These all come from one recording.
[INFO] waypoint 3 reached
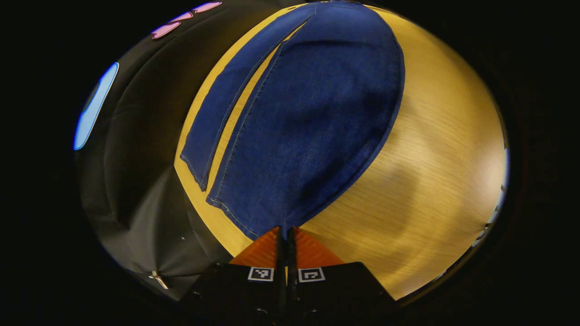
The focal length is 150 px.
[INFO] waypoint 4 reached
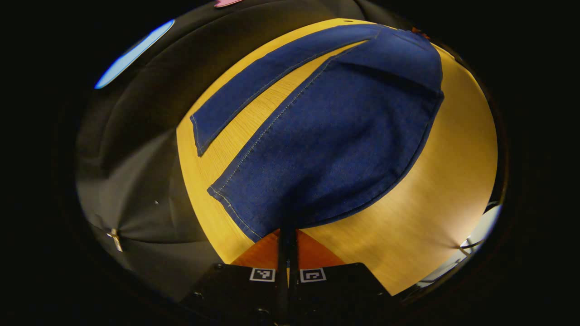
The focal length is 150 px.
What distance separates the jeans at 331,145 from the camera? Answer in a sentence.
It's about 14.9 centimeters away.
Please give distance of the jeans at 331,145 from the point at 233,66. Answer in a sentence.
They're about 47.1 centimeters apart.
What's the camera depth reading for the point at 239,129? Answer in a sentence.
It's 22.1 centimeters away.
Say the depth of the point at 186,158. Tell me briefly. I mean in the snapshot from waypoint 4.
Depth: 27.8 centimeters.
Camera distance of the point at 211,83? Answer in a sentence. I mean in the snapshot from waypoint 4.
I'd say 36.5 centimeters.
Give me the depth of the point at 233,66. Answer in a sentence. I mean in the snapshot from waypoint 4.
It's roughly 35.1 centimeters from the lens.
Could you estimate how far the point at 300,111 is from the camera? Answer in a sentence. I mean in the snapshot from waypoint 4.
It's about 17.5 centimeters away.
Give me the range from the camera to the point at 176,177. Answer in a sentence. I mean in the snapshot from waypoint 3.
I'd estimate 43.6 centimeters.
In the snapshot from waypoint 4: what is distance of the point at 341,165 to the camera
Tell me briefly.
Approximately 13.9 centimeters.
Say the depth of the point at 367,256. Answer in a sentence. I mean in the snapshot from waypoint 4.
It's roughly 10.5 centimeters from the lens.
